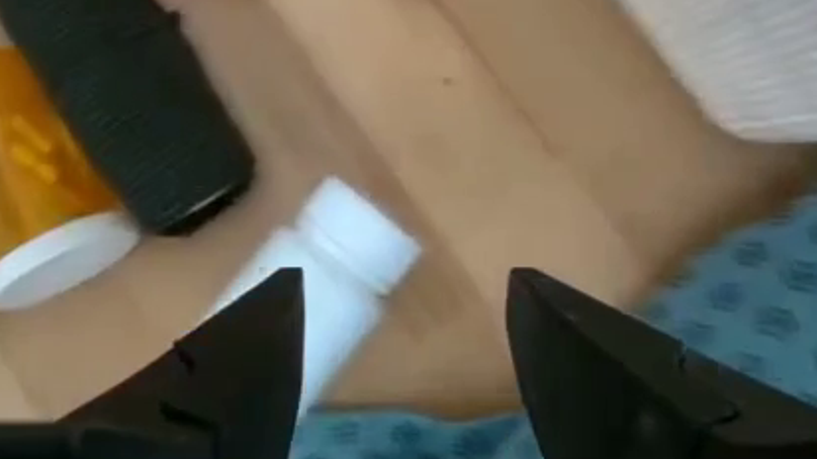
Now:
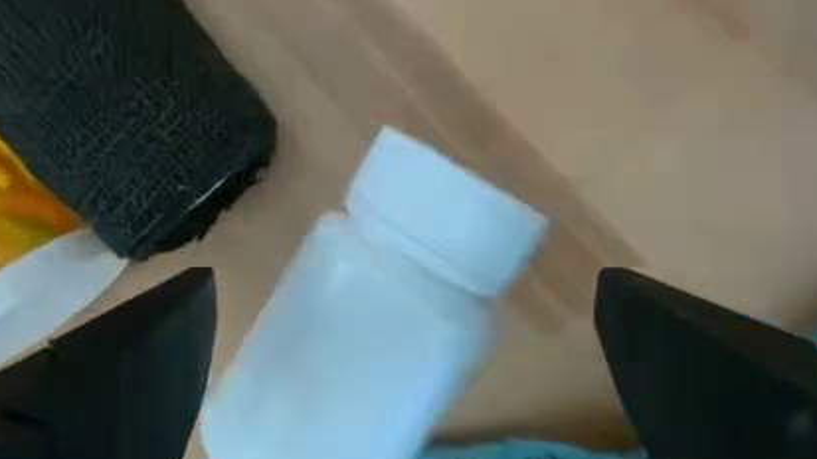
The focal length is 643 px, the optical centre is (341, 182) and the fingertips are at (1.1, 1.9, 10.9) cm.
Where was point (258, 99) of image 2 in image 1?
[245, 145]
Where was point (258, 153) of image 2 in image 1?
[242, 180]
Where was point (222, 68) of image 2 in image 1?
[226, 122]
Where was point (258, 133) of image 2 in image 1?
[244, 167]
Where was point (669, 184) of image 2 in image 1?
[503, 241]
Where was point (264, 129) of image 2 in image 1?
[247, 165]
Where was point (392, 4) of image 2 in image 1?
[340, 102]
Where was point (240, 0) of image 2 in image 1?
[241, 82]
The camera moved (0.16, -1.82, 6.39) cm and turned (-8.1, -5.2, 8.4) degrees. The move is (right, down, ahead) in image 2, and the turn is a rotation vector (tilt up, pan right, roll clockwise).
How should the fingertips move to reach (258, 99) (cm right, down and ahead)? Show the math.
In image 1: (245, 145)
Lens distortion: small
With the camera's turn undone = (245, 145) rotated by (8.1, 5.2, -8.4) degrees = (292, 64)
Disparity in y = 64 - 99 = -35 px
Pixels from centre = 64 - 182 = -118 px
Depth = (focal length * move down - pixels from centre * move ahead) / disparity = (643 * (-1.82) - (-118) * 6.39) / (-35) = (-1170.26 - (-754.02)) / (-35) = -416.24 / (-35) = 11.9 cm
Right of the camera = (x - centre x) * depth / focal length = (258 - 341) * 11.9 / 643 = -1.5 cm
Down from the camera = (y - centre y) * depth / focal length = (99 - 182) * 11.9 / 643 = -1.5 cm
Offset = (right, down, depth) - fingertips = (-1.5, -1.5, 11.9) - (1.1, 1.9, 10.9) = (-2.6, -3.4, 1.0) cm
Between the fingers? no
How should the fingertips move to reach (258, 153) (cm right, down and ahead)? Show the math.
In image 1: (242, 180)
Lens distortion: small
With the camera's turn undone = (242, 180) rotated by (8.1, 5.2, -8.4) degrees = (294, 99)
Disparity in y = 99 - 153 = -54 px
Pixels from centre = 99 - 182 = -83 px
Depth = (focal length * move down - pixels from centre * move ahead) / disparity = (643 * (-1.82) - (-83) * 6.39) / (-54) = (-1170.26 - (-530.37)) / (-54) = -639.89 / (-54) = 11.8 cm
Right of the camera = (x - centre x) * depth / focal length = (258 - 341) * 11.8 / 643 = -1.5 cm
Down from the camera = (y - centre y) * depth / focal length = (153 - 182) * 11.8 / 643 = -0.5 cm
Offset = (right, down, depth) - fingertips = (-1.5, -0.5, 11.8) - (1.1, 1.9, 10.9) = (-2.6, -2.4, 0.9) cm
Between the fingers? no
